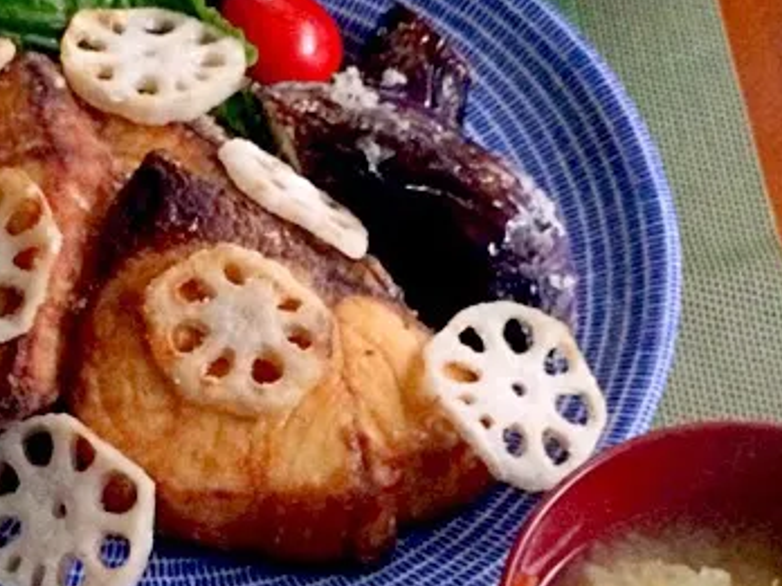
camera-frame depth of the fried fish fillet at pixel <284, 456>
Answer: The camera is separated from the fried fish fillet at pixel <284, 456> by 0.545 meters.
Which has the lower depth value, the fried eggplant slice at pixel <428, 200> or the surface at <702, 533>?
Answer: Measured from the camera, the closer of the fried eggplant slice at pixel <428, 200> and the surface at <702, 533> is the surface at <702, 533>.
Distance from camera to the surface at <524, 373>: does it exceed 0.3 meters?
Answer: Yes
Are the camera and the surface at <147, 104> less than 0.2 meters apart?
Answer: No
